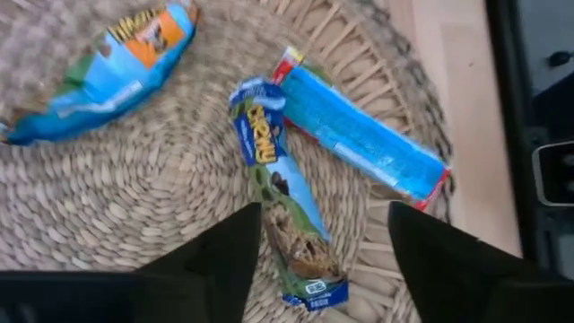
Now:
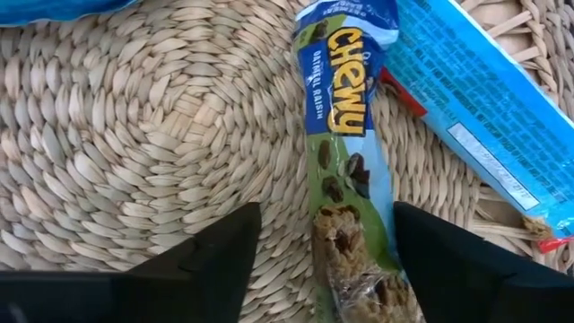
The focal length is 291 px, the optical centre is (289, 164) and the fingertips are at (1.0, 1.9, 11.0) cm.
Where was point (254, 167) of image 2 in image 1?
[220, 192]
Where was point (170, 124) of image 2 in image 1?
[164, 175]
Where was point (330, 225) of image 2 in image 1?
[271, 216]
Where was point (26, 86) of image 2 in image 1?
[75, 168]
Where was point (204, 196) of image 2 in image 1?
[192, 215]
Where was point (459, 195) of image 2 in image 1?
[357, 185]
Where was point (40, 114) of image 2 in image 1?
[85, 183]
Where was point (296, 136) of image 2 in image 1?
[243, 168]
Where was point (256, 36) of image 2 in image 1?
[208, 112]
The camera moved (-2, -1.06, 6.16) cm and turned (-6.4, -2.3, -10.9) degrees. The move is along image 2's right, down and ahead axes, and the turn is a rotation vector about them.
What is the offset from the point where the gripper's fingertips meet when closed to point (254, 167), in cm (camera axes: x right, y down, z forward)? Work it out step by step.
Same point in image 1: (220, 192)
Lens distortion: small
Without the rotation = (220, 192) rotated by (6.4, 2.3, 10.9) degrees = (231, 147)
Shift in x = 231 - 254 = -23 px
Pixels from centre = 231 - 289 = -58 px
Depth = (focal length * move right - pixels from centre * move ahead) / shift = (291 * (-2) - (-58) * 6.16) / (-23) = (-582 - (-357.28)) / (-23) = -224.72 / (-23) = 9.8 cm
Right of the camera = (x - centre x) * depth / focal length = (254 - 289) * 9.8 / 291 = -1.2 cm
Down from the camera = (y - centre y) * depth / focal length = (167 - 164) * 9.8 / 291 = 0.1 cm
Offset = (right, down, depth) - fingertips = (-1.2, 0.1, 9.8) - (1.0, 1.9, 11.0) = (-2.2, -1.8, -1.2) cm
Would closing now pinch that exact spot? no
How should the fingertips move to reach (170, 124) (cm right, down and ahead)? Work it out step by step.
Same point in image 1: (164, 175)
Lens distortion: small
Without the rotation = (164, 175) rotated by (6.4, 2.3, 10.9) degrees = (180, 120)
Shift in x = 180 - 170 = 10 px
Pixels from centre = 180 - 289 = -109 px
Depth = (focal length * move right - pixels from centre * move ahead) / shift = (291 * (-2) - (-109) * 6.16) / 10 = (-582 - (-671.44)) / 10 = 89.44 / 10 = 8.9 cm
Right of the camera = (x - centre x) * depth / focal length = (170 - 289) * 8.9 / 291 = -3.6 cm
Down from the camera = (y - centre y) * depth / focal length = (124 - 164) * 8.9 / 291 = -1.2 cm
Offset = (right, down, depth) - fingertips = (-3.6, -1.2, 8.9) - (1.0, 1.9, 11.0) = (-4.6, -3.1, -2.1) cm
Would closing now pinch that exact spot? no
